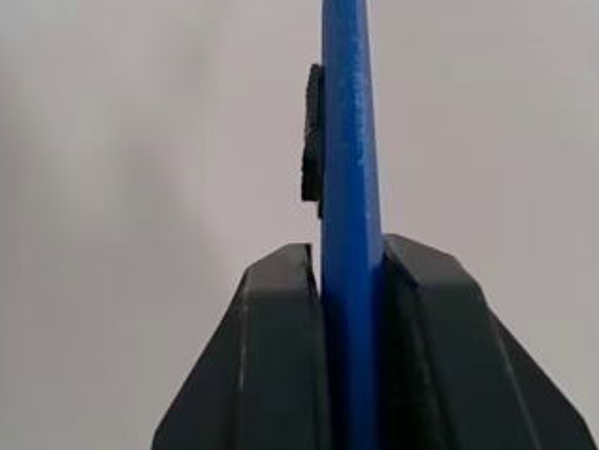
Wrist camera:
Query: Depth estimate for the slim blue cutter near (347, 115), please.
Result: Approximately 9.4 centimeters.
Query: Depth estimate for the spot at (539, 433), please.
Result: Approximately 6.1 centimeters.
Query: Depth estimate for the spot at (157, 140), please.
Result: Approximately 20.0 centimeters.
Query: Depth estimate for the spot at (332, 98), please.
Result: Approximately 9.7 centimeters.
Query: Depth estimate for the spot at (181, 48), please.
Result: Approximately 20.8 centimeters.
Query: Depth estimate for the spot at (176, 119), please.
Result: Approximately 20.1 centimeters.
